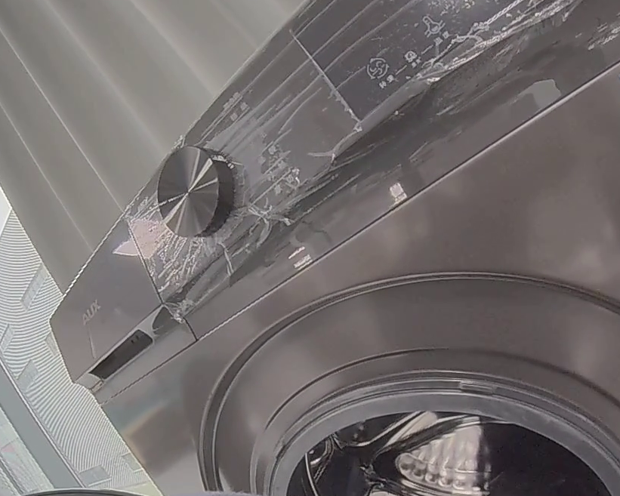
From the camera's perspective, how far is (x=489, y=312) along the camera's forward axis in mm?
214

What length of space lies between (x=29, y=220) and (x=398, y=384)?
4.260 feet

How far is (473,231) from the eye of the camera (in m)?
0.20

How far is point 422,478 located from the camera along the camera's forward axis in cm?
56.5

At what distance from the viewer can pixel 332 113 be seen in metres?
0.21

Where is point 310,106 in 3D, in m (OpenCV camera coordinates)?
(0.002, -0.078, 0.217)

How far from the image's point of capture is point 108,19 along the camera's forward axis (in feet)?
2.84

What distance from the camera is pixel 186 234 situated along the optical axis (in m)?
0.25

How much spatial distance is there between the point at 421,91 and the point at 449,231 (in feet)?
0.23

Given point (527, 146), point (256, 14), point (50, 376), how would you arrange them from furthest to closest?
point (50, 376) → point (256, 14) → point (527, 146)

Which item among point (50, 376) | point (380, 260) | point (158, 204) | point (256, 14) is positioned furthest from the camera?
point (50, 376)

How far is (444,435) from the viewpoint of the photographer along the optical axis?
0.55m

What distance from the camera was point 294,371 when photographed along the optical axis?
27.4cm

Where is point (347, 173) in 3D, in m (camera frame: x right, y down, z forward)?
(0.020, -0.040, 0.216)

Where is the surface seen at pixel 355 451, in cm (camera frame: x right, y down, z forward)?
(8.8, 33.6, 61.0)

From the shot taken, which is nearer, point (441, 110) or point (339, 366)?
point (441, 110)

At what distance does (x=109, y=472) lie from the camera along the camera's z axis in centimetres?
175.9

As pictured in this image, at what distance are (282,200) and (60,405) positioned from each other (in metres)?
2.30

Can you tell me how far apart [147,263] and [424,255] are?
20.1 centimetres

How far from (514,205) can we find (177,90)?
2.680 feet

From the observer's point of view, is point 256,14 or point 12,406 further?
point 12,406

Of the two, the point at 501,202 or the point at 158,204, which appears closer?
the point at 501,202

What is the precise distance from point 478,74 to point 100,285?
324 millimetres
